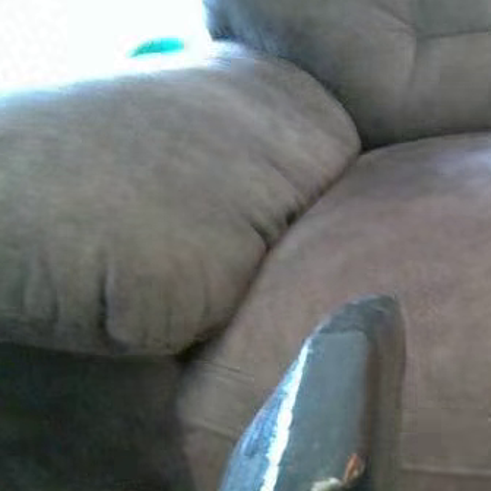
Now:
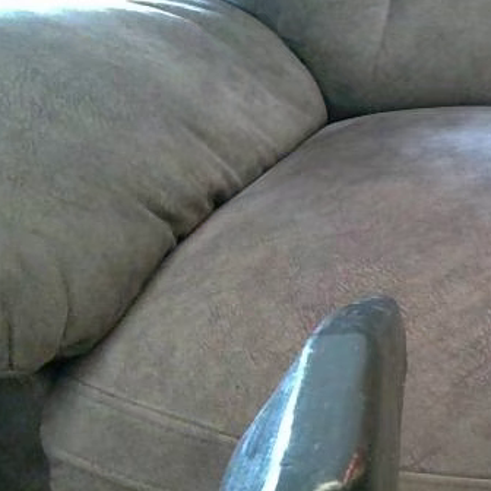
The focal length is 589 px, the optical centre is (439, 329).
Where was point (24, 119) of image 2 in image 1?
[160, 157]
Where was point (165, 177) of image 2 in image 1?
[258, 200]
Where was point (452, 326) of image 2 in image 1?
out of view
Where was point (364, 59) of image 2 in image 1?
[394, 96]
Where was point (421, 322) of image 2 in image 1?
[482, 301]
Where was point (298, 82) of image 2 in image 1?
[338, 119]
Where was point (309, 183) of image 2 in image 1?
[368, 201]
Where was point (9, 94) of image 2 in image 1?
[147, 138]
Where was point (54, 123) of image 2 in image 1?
[180, 159]
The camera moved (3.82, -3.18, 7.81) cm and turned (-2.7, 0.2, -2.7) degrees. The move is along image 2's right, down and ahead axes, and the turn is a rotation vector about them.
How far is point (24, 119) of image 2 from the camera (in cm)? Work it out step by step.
Match in image 1: (160, 157)
Lens distortion: small
With the camera's turn undone = (160, 157) rotated by (2.7, -0.2, 2.7) degrees = (162, 113)
Disparity in x = 162 - 24 = 138 px
Pixels from centre = 162 - 439 = -277 px
Depth = (focal length * move right - pixels from centre * move ahead) / disparity = (589 * 3.82 - (-277) * 7.81) / 138 = (2249.98 - (-2163.37)) / 138 = 4413.35 / 138 = 32.0 cm
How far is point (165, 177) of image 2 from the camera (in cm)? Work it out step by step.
Match in image 1: (258, 200)
Lens distortion: small
With the camera's turn undone = (258, 200) rotated by (2.7, -0.2, 2.7) degrees = (261, 162)
Disparity in x = 261 - 165 = 96 px
Pixels from centre = 261 - 439 = -178 px
Depth = (focal length * move right - pixels from centre * move ahead) / disparity = (589 * 3.82 - (-178) * 7.81) / 96 = (2249.98 - (-1390.18)) / 96 = 3640.16 / 96 = 37.9 cm
